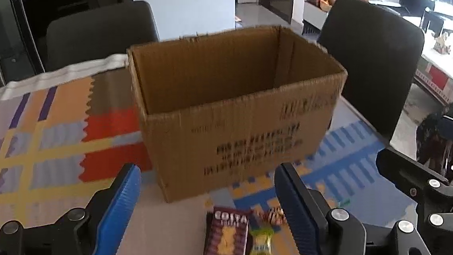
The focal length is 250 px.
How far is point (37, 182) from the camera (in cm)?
31.2
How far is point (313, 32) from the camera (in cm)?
239.8
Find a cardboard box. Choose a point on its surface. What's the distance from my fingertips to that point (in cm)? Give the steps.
Where the fingertips would meet: at (207, 167), depth ≈ 13.1 cm
Cardboard box: at (231, 105), depth ≈ 21.5 cm
Forward = object depth − fingertip depth = 21.5 − 13.1 = 8.4 cm
Right of the fingertips ≈ 2.1 cm
Down from the fingertips ≈ -3.4 cm
Total distance = √(forward² + right² + down²) = √(8.4² + 2.1² + (-3.4)²) = 9.3 cm
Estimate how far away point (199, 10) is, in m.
1.376
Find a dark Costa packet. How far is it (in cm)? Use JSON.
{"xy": [226, 225], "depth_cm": 25.1}
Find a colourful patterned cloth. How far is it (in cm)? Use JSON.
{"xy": [52, 146], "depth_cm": 37.3}
